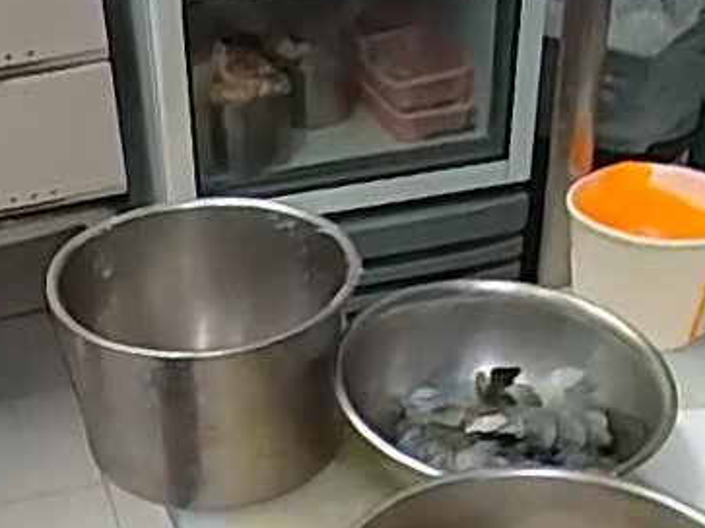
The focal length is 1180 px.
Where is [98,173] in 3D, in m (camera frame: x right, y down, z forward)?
(-0.390, -0.139, 1.788)

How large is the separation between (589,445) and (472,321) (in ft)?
0.308

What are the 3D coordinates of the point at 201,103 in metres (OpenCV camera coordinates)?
(-0.232, -0.245, 1.805)

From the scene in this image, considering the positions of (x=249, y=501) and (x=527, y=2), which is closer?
(x=249, y=501)

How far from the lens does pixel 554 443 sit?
21.49 inches

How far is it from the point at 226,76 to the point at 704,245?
119.0 centimetres

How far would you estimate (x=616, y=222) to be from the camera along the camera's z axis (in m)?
0.721

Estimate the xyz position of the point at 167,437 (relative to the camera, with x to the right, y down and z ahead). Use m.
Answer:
(-0.086, 0.081, 0.540)

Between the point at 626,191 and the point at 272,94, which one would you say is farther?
the point at 272,94

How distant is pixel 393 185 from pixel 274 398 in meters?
1.334

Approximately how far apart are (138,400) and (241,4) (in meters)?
1.404

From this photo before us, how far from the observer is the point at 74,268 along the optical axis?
2.023ft

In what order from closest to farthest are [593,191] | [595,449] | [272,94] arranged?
1. [595,449]
2. [593,191]
3. [272,94]

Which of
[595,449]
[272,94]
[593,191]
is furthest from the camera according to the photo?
[272,94]

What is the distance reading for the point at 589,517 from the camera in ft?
1.615

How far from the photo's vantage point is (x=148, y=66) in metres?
2.254

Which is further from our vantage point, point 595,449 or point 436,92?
point 436,92

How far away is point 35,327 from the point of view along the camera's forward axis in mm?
2371

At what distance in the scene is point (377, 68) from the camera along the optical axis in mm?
2152

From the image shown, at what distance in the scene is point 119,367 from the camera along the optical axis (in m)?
0.517

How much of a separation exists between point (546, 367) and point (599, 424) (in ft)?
0.151

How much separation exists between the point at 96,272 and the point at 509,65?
1387 millimetres

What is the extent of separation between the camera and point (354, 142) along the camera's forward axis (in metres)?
1.963
